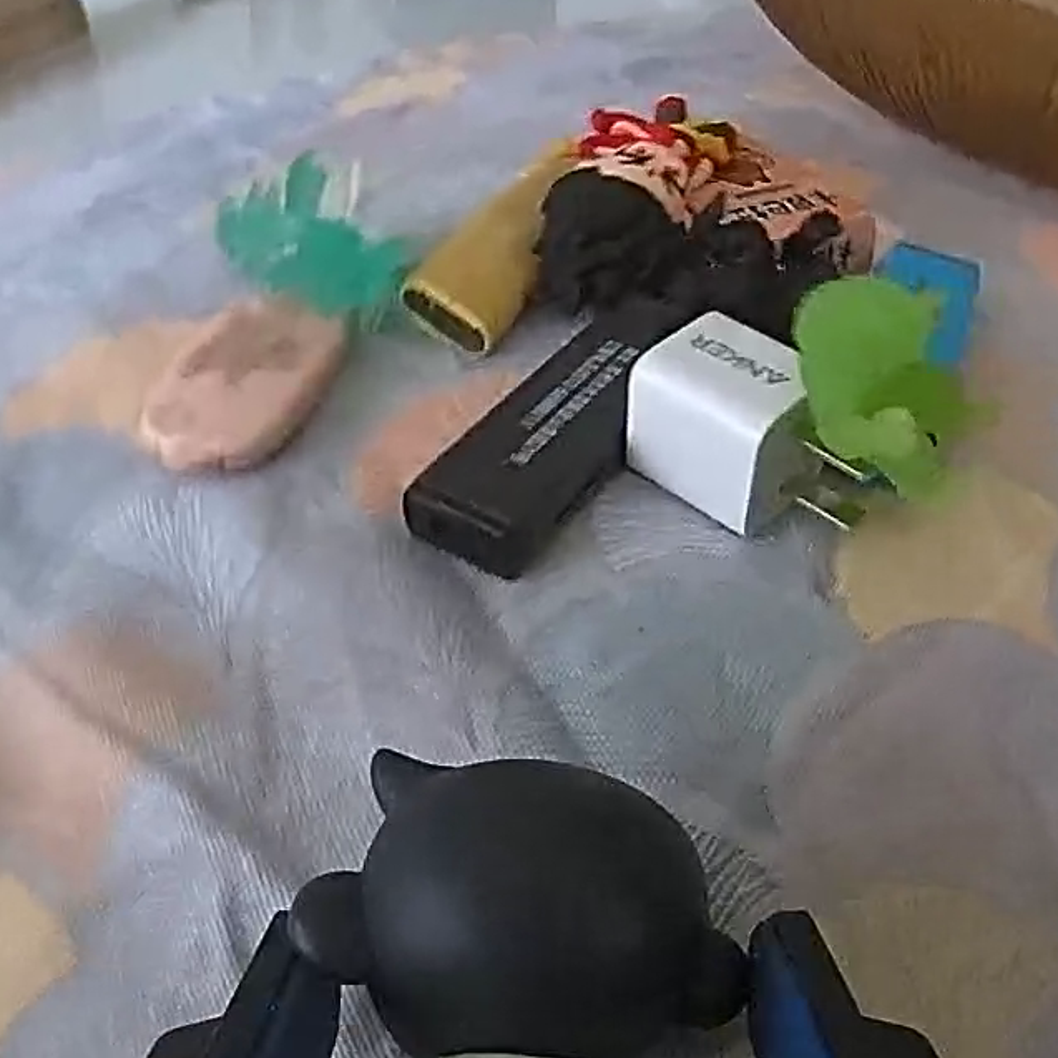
Sliding the black-headed figurine at (522, 1027) over to the yellow bar at (480, 271) would move it in the image in this vertical direction: up.
The direction the white charger at (721, 421) must move sideways to be horizontally centred in the image is left.
In the frame, the white charger at (721, 421) relative to the black-headed figurine at (522, 1027) is on the right.
Moving the pink eraser at (240, 387) over to the black-headed figurine at (522, 1027) requires a horizontal shift in the frame to the right.
toward the black stick at (538, 429), the camera-relative depth direction for the black-headed figurine at (522, 1027): farther
The yellow bar at (480, 271), as compared with the pink eraser at (240, 387), is found further to the right in the image.
